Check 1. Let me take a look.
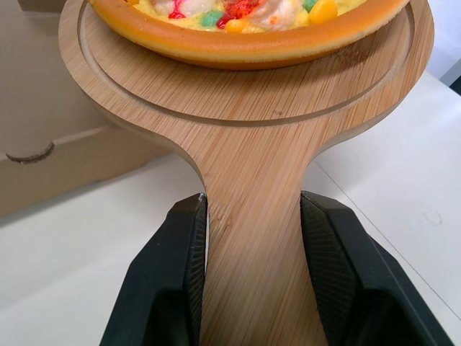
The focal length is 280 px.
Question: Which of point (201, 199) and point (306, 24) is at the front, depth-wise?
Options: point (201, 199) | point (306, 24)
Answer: point (201, 199)

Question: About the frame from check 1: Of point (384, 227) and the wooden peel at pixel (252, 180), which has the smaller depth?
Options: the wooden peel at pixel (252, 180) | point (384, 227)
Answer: the wooden peel at pixel (252, 180)

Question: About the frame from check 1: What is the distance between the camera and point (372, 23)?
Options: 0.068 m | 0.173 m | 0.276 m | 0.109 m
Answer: 0.109 m

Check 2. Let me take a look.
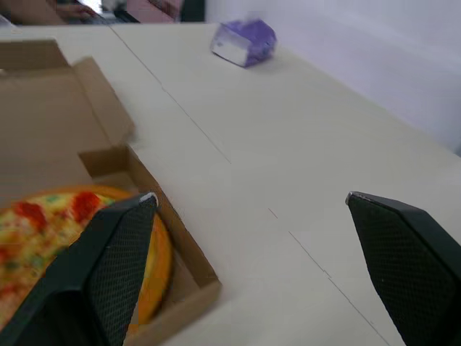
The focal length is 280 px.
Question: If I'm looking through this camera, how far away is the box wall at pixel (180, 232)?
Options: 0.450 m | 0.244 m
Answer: 0.244 m

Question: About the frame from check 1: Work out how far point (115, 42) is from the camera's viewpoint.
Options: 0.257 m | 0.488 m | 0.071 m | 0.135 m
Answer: 0.135 m

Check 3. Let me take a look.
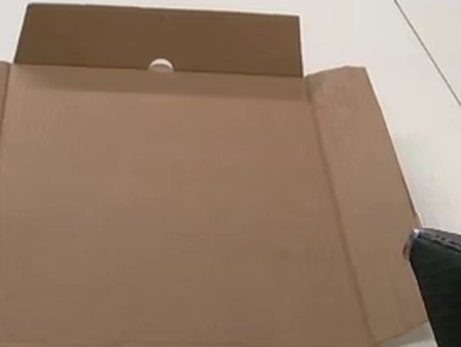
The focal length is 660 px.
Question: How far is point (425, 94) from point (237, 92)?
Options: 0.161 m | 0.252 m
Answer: 0.161 m

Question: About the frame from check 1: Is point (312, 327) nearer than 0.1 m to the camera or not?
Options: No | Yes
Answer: Yes

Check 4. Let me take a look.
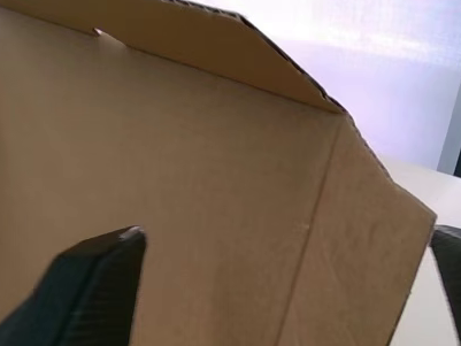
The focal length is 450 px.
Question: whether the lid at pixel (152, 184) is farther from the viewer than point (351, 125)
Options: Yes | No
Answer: Yes

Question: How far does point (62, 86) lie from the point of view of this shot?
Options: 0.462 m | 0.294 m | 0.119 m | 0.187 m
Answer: 0.187 m

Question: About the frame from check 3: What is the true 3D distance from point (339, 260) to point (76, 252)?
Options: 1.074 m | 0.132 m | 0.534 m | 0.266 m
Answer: 0.132 m

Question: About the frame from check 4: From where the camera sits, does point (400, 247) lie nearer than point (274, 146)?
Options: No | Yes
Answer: Yes

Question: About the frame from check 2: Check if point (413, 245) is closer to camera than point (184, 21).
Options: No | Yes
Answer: Yes

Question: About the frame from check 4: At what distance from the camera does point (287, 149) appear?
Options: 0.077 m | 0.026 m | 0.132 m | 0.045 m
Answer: 0.132 m

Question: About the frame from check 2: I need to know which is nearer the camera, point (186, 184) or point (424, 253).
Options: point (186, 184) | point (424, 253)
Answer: point (424, 253)

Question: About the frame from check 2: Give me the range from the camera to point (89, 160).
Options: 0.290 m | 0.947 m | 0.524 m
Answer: 0.290 m

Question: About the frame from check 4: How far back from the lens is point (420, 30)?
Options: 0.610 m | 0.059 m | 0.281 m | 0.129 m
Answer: 0.610 m

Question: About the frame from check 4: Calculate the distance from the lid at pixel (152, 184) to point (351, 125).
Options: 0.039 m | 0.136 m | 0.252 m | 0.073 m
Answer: 0.073 m

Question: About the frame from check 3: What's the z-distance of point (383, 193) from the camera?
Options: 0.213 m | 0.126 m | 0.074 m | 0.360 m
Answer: 0.360 m

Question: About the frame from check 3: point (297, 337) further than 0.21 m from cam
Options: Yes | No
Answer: Yes

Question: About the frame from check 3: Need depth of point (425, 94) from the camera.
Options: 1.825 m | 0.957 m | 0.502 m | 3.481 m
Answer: 0.502 m

